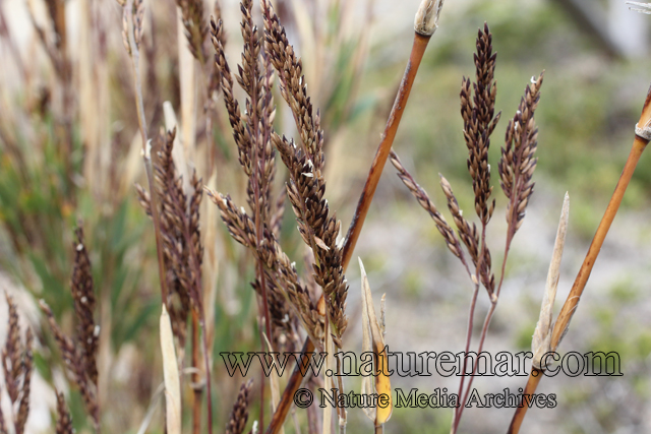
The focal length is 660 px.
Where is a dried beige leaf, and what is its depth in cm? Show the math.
Location: (549, 293)
Endpoints: (537, 368), (568, 195)
Apparent size = √((568 − 537)² + (368 − 195)²) = 176 px
Physical size ≈ 5.5 cm
Depth = focal length × physical size ÷ apparent size = 660 × 5.5 ÷ 176 = 20.6 cm
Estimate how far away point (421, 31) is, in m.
0.184
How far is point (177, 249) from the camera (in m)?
0.229
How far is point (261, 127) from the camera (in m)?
0.191
